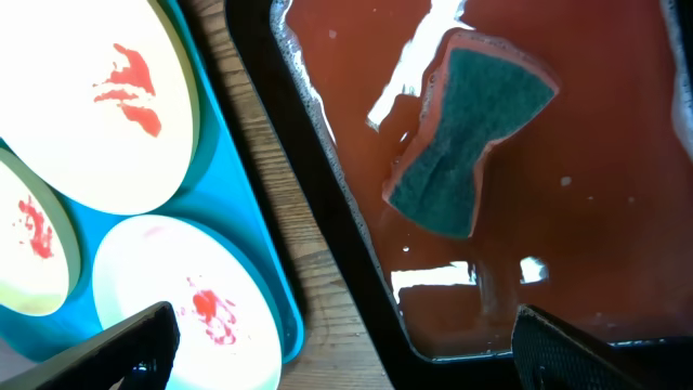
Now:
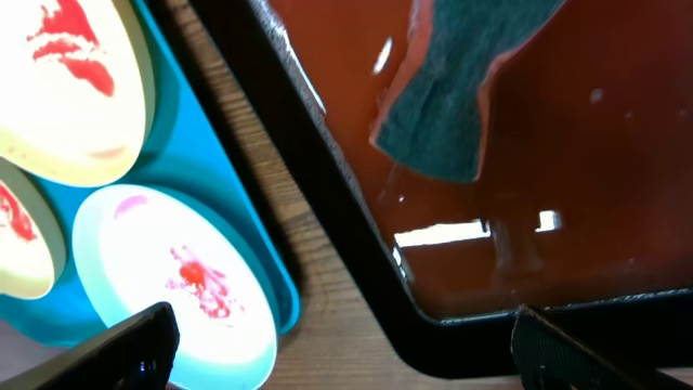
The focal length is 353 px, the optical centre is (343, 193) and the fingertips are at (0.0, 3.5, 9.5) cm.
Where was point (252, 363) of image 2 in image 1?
[255, 388]
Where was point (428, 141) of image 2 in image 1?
[432, 204]
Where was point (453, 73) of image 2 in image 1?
[456, 154]
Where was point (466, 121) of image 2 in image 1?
[464, 191]
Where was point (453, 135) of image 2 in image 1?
[453, 201]
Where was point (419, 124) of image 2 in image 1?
[426, 189]
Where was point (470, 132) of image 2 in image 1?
[467, 199]
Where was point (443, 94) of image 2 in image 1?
[447, 169]
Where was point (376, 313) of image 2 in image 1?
[374, 343]
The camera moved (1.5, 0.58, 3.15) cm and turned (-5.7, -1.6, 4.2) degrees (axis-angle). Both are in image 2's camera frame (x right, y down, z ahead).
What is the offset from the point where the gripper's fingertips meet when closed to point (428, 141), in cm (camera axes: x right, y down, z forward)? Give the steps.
Same point in image 1: (432, 204)
Lens distortion: small
Without the rotation = (432, 204) rotated by (5.7, 1.6, -4.2) degrees = (442, 162)
Shift in y = 162 - 141 = 21 px
Pixels from centre = 162 - 193 = -31 px
Depth = (focal length * move down - pixels from centre * move ahead) / shift = (353 * 0.58 - (-31) * 3.15) / 21 = (204.74 - (-97.65)) / 21 = 302.39 / 21 = 14.4 cm
Right of the camera = (x - centre x) * depth / focal length = (428 - 343) * 14.4 / 353 = 3.5 cm
Down from the camera = (y - centre y) * depth / focal length = (141 - 193) * 14.4 / 353 = -2.1 cm
From the fingertips = (right, down, depth) - fingertips = (3.5, -2.1, 14.4) - (0.0, 3.5, 9.5) = (3.5, -5.6, 4.9) cm
Would closing now pinch that exact spot? no
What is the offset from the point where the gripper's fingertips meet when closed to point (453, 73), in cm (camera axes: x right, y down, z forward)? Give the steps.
Same point in image 1: (456, 154)
Lens distortion: small
Without the rotation = (456, 154) rotated by (5.7, 1.6, -4.2) degrees = (464, 109)
Shift in y = 109 - 73 = 36 px
Pixels from centre = 109 - 193 = -84 px
Depth = (focal length * move down - pixels from centre * move ahead) / shift = (353 * 0.58 - (-84) * 3.15) / 36 = (204.74 - (-264.6)) / 36 = 469.34 / 36 = 13.0 cm
Right of the camera = (x - centre x) * depth / focal length = (453 - 343) * 13.0 / 353 = 4.1 cm
Down from the camera = (y - centre y) * depth / focal length = (73 - 193) * 13.0 / 353 = -4.4 cm
From the fingertips = (right, down, depth) - fingertips = (4.1, -4.4, 13.0) - (0.0, 3.5, 9.5) = (4.1, -7.9, 3.5) cm
Would closing now pinch that exact spot? no
